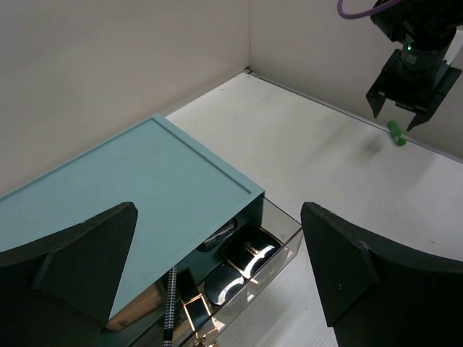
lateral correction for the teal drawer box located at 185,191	left
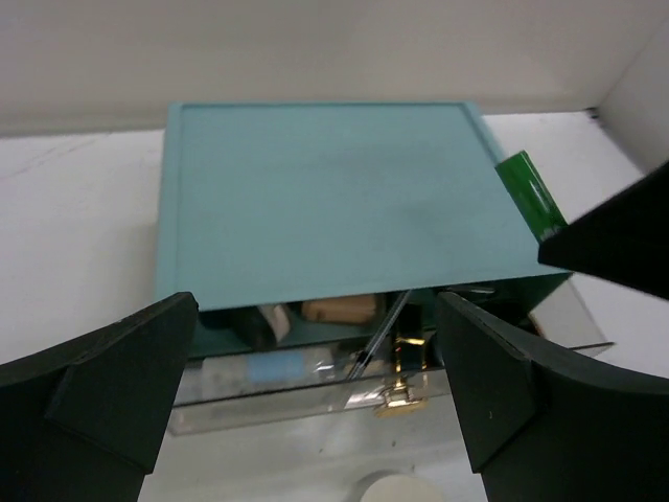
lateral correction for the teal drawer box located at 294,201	left
